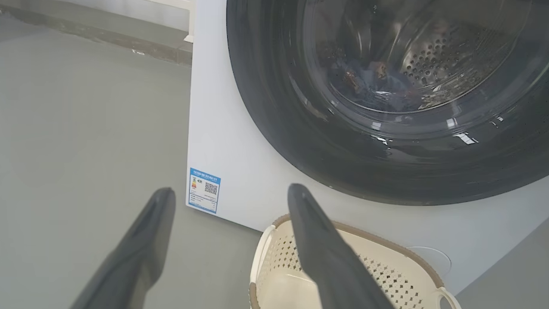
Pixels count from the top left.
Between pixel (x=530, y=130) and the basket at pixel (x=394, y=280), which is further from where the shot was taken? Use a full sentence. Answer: Looking at the basket at pixel (x=394, y=280) and pixel (x=530, y=130), the one further back is the basket at pixel (x=394, y=280).
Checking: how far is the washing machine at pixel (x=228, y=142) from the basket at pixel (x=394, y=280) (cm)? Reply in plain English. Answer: Straight-line distance, the washing machine at pixel (x=228, y=142) to the basket at pixel (x=394, y=280): 38.9 centimeters.
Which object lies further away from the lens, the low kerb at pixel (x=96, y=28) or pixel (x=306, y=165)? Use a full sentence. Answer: Between the low kerb at pixel (x=96, y=28) and pixel (x=306, y=165), the more distant from the lens is the low kerb at pixel (x=96, y=28).
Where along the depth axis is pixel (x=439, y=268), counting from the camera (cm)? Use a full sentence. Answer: In this image, the depth of pixel (x=439, y=268) is roughly 57.4 centimeters.
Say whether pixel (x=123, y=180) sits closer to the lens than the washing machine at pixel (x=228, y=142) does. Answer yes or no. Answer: no
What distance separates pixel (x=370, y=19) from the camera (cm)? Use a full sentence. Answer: From the viewpoint of this photo, pixel (x=370, y=19) is 40.6 centimeters away.
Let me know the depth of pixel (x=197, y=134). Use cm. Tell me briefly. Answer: The camera is separated from pixel (x=197, y=134) by 52.2 centimeters.
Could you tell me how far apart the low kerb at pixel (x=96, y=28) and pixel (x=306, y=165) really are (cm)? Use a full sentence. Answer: The low kerb at pixel (x=96, y=28) and pixel (x=306, y=165) sit about 133.8 centimeters from each other.
